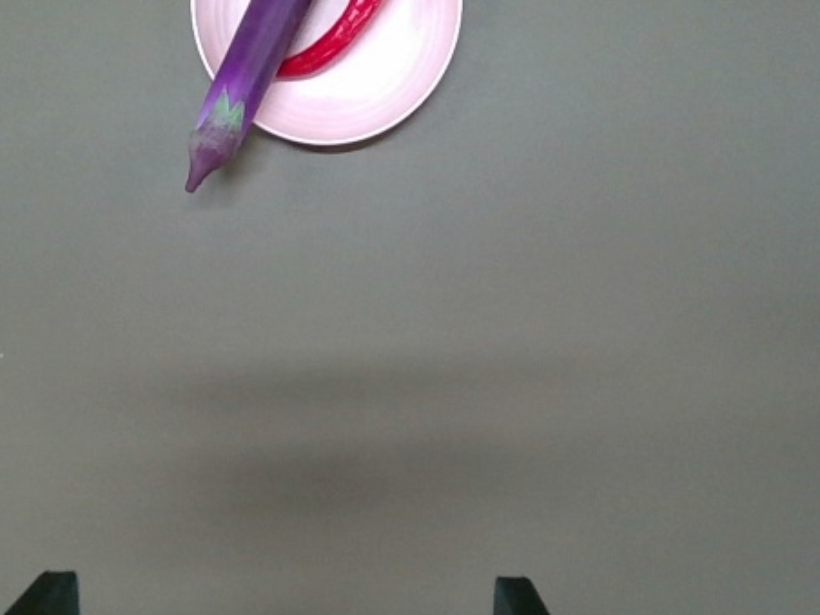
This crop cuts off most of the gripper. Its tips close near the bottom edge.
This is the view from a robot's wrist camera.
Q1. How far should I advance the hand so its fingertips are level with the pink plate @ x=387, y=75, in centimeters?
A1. 38.7 centimeters more.

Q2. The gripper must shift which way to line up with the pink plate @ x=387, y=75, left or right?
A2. Right, I think.

